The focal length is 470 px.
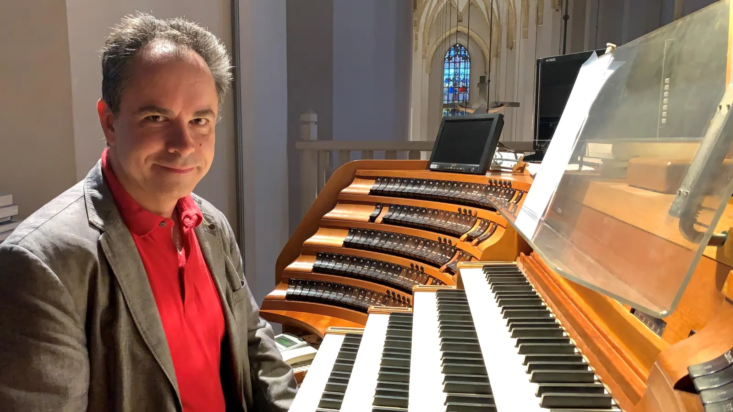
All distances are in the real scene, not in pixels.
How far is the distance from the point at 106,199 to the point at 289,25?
418 centimetres

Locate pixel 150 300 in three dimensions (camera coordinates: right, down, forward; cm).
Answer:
(-53, 23, 115)

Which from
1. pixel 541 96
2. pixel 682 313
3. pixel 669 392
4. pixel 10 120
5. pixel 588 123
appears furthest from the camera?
pixel 541 96

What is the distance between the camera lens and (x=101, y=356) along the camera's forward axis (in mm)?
1084

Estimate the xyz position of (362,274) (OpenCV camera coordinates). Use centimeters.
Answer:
(-2, 37, 255)

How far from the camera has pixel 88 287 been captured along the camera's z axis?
42.4 inches

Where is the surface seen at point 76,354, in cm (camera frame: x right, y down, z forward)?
(-63, 32, 102)

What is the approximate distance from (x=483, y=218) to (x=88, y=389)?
1674 millimetres

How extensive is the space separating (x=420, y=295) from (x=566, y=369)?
0.74 m

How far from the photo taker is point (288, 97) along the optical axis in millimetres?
5000

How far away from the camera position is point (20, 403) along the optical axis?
929mm

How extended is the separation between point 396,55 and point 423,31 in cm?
638

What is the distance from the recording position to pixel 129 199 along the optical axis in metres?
1.20

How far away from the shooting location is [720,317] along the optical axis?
718 mm

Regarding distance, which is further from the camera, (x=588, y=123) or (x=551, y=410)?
(x=588, y=123)

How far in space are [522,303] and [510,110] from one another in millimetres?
10321

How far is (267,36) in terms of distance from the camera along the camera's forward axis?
3.53 metres

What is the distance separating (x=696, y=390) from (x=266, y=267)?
136 inches

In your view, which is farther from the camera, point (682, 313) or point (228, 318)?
point (228, 318)

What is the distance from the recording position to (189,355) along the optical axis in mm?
1263

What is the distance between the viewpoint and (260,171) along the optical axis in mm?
3531

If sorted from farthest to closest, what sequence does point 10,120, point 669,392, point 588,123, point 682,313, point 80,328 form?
1. point 10,120
2. point 588,123
3. point 80,328
4. point 682,313
5. point 669,392

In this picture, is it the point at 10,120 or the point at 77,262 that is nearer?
the point at 77,262
